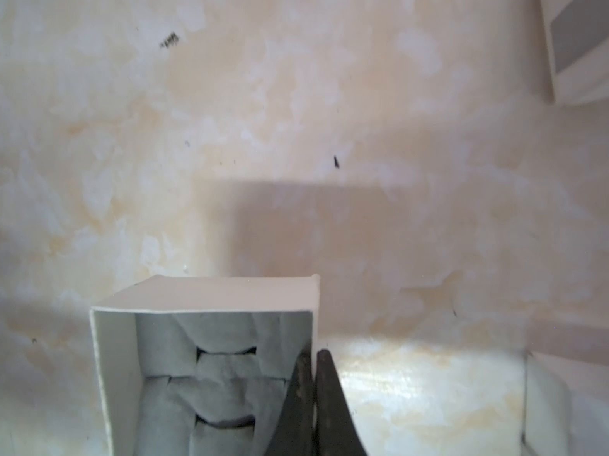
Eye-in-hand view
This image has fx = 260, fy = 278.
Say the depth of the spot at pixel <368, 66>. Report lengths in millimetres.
127mm

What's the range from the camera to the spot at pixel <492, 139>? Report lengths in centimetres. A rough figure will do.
11cm

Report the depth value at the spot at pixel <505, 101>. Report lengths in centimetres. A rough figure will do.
11cm

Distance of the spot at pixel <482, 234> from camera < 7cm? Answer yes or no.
no

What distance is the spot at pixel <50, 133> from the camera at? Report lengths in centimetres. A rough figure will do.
18cm

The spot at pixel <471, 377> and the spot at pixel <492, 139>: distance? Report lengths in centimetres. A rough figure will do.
10cm

